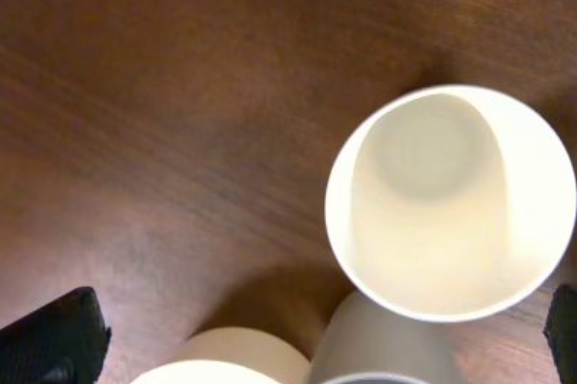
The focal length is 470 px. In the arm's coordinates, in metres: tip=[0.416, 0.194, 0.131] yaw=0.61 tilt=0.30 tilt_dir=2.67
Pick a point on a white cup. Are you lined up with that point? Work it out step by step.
White cup: pixel (449, 207)
Spot straight below the gripper: (363, 185)
Error right in the picture ≈ 0.038 m
Error up in the picture ≈ -0.017 m
Picture right, in the arm's axes = (cos(yaw), sin(yaw)) = (cos(0.61), sin(0.61)) = (0.820, 0.573)
Picture up, in the arm's axes = (-sin(yaw), cos(yaw)) = (-0.573, 0.820)
Move = error right * picture right + error up * picture up = 0.038 * (0.820, 0.573) + (-0.017) * (-0.573, 0.820) = (0.041, 0.008) m
Goal = tip + move = (0.416, 0.194) + (0.041, 0.008) = (0.457, 0.202) m
Distance to move = sqrt(0.041^2 + 0.008^2) = 0.042 m
Lined up (within 0.02 m)? 0.042 >= 0.02, so no
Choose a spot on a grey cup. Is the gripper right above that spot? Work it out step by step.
Grey cup: pixel (382, 361)
Spot straight below the gripper: (363, 185)
Error right in the picture ≈ 0.011 m
Error up in the picture ≈ -0.055 m
Picture right, in the arm's axes = (cos(yaw), sin(yaw)) = (cos(0.61), sin(0.61)) = (0.820, 0.573)
Picture up, in the arm's axes = (-sin(yaw), cos(yaw)) = (-0.573, 0.820)
Move = error right * picture right + error up * picture up = 0.011 * (0.820, 0.573) + (-0.055) * (-0.573, 0.820) = (0.041, -0.039) m
Goal = tip + move = (0.416, 0.194) + (0.041, -0.039) = (0.457, 0.155) m
Distance to move = sqrt(0.041^2 + (-0.039)^2) = 0.057 m
Lined up (within 0.02 m)? 0.057 >= 0.02, so no
